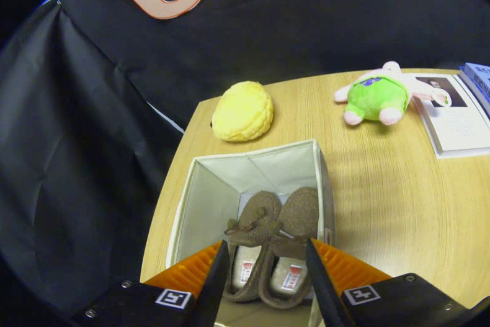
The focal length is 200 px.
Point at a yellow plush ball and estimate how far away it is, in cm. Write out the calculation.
Location: (244, 111)
Opposite edges: (214, 111), (273, 111)
Apparent span = 273 - 214 = 59 px
True span ≈ 13.6 cm
Distance = focal length × true span / apparent span = 200 × 13.6 / 59 = 46.1 cm
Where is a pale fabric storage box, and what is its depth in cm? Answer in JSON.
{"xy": [211, 183], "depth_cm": 30.8}
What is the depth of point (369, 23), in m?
0.41
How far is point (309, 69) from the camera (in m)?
0.62
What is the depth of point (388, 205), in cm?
30.6
